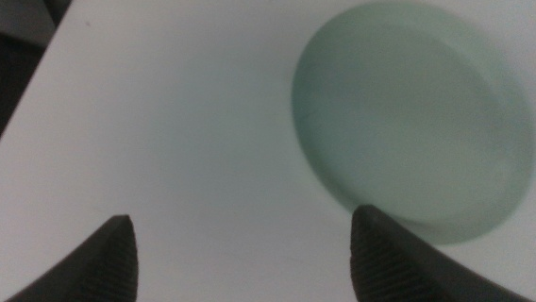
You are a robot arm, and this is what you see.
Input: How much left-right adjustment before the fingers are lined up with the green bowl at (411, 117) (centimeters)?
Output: Close to 13.6 centimeters right.
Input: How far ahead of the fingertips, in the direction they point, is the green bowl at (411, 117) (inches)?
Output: About 8.6 inches, forward only.
